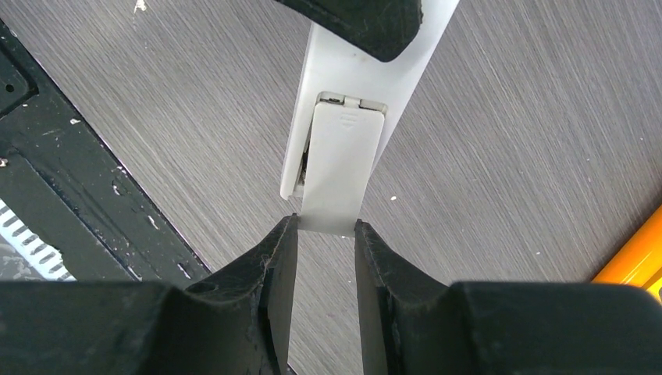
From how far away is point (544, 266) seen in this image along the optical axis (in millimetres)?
363

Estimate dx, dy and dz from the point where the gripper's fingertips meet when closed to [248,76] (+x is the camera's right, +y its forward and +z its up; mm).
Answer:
(-71, 146, 116)

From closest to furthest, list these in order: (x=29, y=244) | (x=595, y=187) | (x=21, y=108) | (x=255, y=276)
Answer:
(x=255, y=276) → (x=21, y=108) → (x=29, y=244) → (x=595, y=187)

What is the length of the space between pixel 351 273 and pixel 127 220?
22.1 cm

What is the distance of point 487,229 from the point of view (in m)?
0.35

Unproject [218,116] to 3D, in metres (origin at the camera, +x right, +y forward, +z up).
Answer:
(-0.102, 0.301, 0.064)

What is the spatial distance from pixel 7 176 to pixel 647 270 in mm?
613

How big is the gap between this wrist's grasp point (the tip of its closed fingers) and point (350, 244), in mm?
194

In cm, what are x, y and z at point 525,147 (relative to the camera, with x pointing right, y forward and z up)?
(19.1, 33.2, 4.1)

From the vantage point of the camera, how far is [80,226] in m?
0.31

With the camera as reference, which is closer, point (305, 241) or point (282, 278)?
point (282, 278)

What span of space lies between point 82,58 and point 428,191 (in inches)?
13.00

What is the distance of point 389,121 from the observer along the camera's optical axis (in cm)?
11.7

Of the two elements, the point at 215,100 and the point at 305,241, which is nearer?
the point at 215,100

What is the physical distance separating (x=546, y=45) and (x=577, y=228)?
0.19m

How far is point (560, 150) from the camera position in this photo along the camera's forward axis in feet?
1.10

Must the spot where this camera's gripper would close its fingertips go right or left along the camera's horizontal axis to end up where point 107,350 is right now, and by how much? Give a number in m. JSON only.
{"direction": "left", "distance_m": 0.017}

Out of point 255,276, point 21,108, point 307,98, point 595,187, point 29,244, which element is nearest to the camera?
point 255,276

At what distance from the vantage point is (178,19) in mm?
281

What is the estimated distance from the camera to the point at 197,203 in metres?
0.32

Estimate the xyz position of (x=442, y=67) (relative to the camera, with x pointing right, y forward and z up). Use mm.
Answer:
(100, 308, 111)

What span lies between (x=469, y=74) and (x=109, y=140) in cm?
33.2

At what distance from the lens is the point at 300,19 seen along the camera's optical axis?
0.29 m

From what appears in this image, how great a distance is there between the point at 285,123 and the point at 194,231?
13.5 cm

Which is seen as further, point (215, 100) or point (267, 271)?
point (215, 100)

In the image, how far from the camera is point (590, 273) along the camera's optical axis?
0.37 meters

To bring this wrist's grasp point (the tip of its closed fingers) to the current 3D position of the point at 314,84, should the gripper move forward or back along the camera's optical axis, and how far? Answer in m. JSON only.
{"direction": "back", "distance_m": 0.041}
